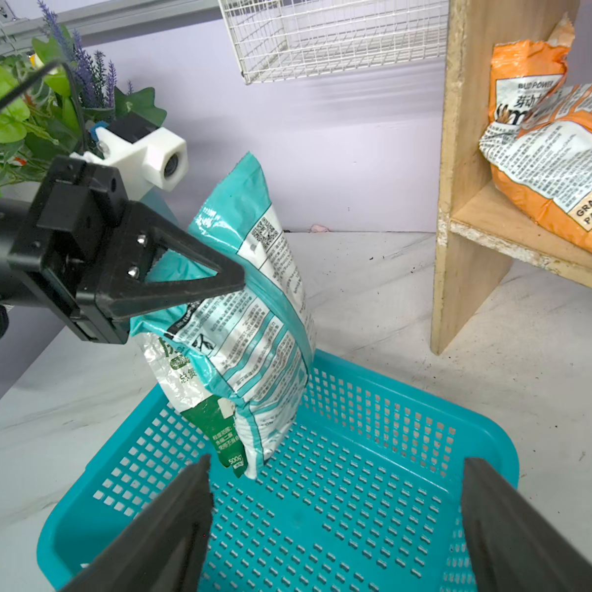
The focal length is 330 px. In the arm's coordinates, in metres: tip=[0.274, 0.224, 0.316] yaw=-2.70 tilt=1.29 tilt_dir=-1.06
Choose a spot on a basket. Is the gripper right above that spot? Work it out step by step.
Basket: at (377, 488)
Where the gripper would land: below the picture
Offset right in the picture ≈ -0.013 m
Offset up in the picture ≈ 0.094 m
Picture right, in the arm's axes = (cos(yaw), sin(yaw)) = (cos(-2.70), sin(-2.70)) = (-0.904, -0.427)
Picture up, in the arm's axes = (-sin(yaw), cos(yaw)) = (0.427, -0.904)
Move = offset right · picture right + offset up · picture up = -0.013 · (-0.904, -0.427) + 0.094 · (0.427, -0.904) = (0.052, -0.079) m
Target = tip + move = (0.274, 0.224) + (0.052, -0.079) = (0.326, 0.145) m
Distance to move = √(0.052² + (-0.079)²) = 0.095 m
Lined up (within 0.02 m)? 0.095 ≥ 0.02, so no
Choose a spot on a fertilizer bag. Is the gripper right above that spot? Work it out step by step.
Fertilizer bag: at (252, 329)
Where the gripper would land: below the picture
Offset right in the picture ≈ -0.070 m
Offset up in the picture ≈ 0.114 m
Picture right, in the arm's axes = (cos(yaw), sin(yaw)) = (cos(-2.70), sin(-2.70)) = (-0.904, -0.427)
Picture up, in the arm's axes = (-sin(yaw), cos(yaw)) = (0.427, -0.904)
Move = offset right · picture right + offset up · picture up = -0.070 · (-0.904, -0.427) + 0.114 · (0.427, -0.904) = (0.112, -0.073) m
Target = tip + move = (0.274, 0.224) + (0.112, -0.073) = (0.386, 0.151) m
Distance to move = √(0.112² + (-0.073)²) = 0.134 m
Lined up (within 0.02 m)? 0.134 ≥ 0.02, so no
